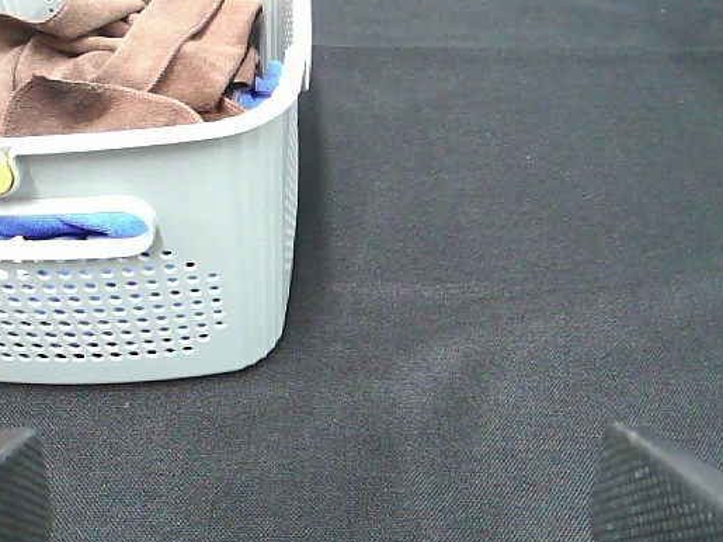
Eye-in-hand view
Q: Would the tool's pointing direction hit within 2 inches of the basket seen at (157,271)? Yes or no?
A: No.
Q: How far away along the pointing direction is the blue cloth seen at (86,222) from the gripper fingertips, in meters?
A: Roughly 0.227 meters.
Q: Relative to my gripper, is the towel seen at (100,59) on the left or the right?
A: The answer is left.
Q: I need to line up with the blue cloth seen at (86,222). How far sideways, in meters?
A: Maybe 0.111 meters to the left.
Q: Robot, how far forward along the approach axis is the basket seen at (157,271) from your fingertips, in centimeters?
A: About 22.8 centimeters, forward only.
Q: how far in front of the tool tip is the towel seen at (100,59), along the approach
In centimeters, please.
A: Roughly 42.0 centimeters.
